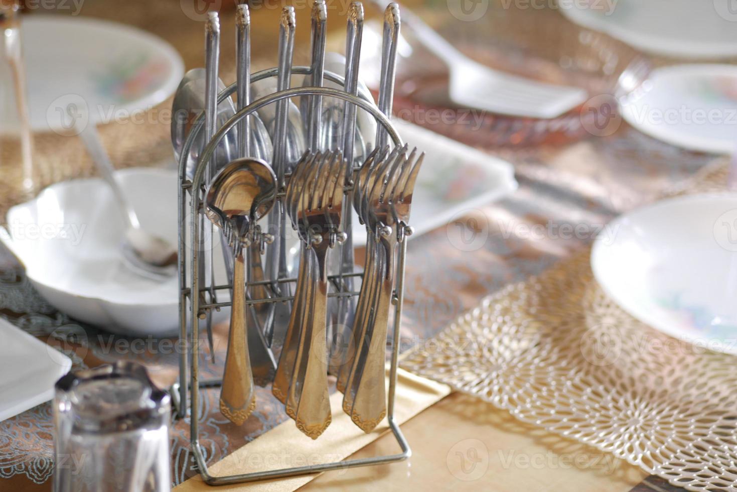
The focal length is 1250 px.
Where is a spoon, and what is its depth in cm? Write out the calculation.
Location: (238, 224)
Edge pixels: (236, 423), (245, 158)
Size in the image = sqrt((245 - 236)^2 + (423 - 158)^2) = 265 px
Real size: about 16.7 cm
Distance = focal length * real size / size in the image = 1250 * 16.7 / 265 = 78.8 cm
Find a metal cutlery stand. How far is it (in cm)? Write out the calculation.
Location: (197, 296)
Edge pixels: (259, 72), (259, 479)
Size in the image = 479 - 72 = 407 px
Real size: about 26.9 cm
Distance = focal length * real size / size in the image = 1250 * 26.9 / 407 = 82.6 cm
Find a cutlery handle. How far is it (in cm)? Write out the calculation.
Location: (375, 354)
Edge pixels: (364, 431), (391, 240)
Size in the image = sqrt((391 - 364)^2 + (431 - 240)^2) = 193 px
Real size: about 12.9 cm
Distance = focal length * real size / size in the image = 1250 * 12.9 / 193 = 83.5 cm
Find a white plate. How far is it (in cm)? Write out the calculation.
Location: (94, 69)
Edge pixels: (26, 67), (182, 72)
Size in the image = sqrt((182 - 26)^2 + (72 - 67)^2) = 156 px
Real size: about 16.7 cm
Distance = focal length * real size / size in the image = 1250 * 16.7 / 156 = 133.8 cm
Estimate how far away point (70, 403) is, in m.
0.697
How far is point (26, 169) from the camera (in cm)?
120.6
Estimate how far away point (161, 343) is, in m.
0.969
